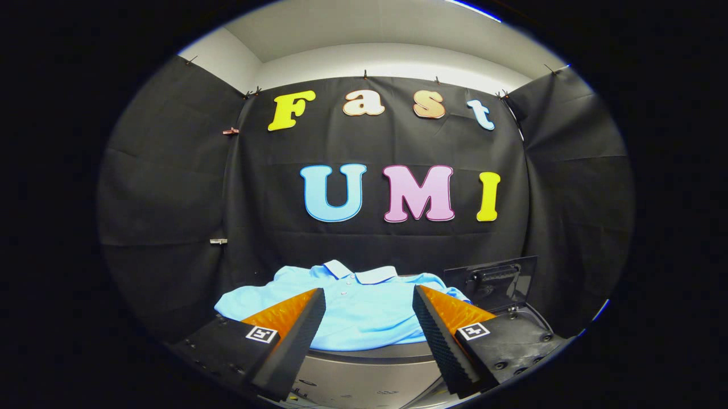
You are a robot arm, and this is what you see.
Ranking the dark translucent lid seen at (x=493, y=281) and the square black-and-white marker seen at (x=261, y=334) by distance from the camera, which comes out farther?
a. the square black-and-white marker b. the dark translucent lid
b

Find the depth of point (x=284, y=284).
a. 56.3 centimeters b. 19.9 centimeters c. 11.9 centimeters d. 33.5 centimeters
d

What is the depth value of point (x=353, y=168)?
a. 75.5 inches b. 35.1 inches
b

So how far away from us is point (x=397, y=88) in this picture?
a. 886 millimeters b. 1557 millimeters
a

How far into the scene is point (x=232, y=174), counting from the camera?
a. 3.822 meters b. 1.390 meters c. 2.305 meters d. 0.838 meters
d

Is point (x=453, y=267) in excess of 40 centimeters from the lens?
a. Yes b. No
a

